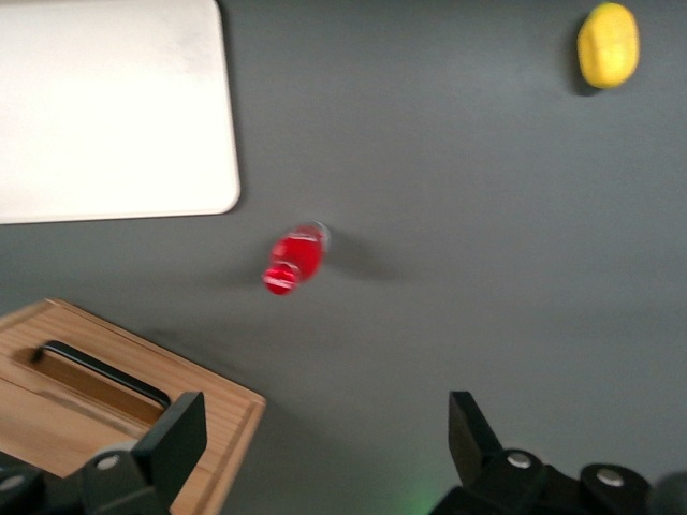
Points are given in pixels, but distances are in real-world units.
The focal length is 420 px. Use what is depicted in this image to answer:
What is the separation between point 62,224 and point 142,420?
289 mm

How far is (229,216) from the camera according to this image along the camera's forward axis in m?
0.54

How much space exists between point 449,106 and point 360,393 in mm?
408

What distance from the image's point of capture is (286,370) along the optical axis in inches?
23.50

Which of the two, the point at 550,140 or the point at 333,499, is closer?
the point at 550,140

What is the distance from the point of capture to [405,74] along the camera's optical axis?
0.49 metres

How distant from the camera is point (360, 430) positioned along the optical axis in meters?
0.62

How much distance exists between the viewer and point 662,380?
581 millimetres

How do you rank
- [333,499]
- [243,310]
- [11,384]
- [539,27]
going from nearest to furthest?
[11,384], [539,27], [243,310], [333,499]

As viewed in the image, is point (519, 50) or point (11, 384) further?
point (519, 50)

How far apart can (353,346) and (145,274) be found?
30.5 cm

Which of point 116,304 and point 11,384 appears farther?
point 116,304

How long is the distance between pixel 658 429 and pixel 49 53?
0.96 metres

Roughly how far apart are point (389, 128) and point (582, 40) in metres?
0.23

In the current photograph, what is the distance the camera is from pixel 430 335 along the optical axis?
57.5 cm

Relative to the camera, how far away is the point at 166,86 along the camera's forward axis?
1.650 feet

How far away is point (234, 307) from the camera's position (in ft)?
1.89

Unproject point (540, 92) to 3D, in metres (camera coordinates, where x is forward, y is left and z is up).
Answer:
(0.492, -0.230, 0.198)

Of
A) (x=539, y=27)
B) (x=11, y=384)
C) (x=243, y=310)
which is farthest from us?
(x=243, y=310)

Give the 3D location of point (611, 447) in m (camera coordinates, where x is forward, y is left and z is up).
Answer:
(0.612, -0.393, -0.284)

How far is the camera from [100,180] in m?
0.54

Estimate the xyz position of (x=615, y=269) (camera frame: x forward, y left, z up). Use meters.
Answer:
(0.543, -0.353, -0.016)

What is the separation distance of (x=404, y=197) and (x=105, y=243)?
40.5 cm
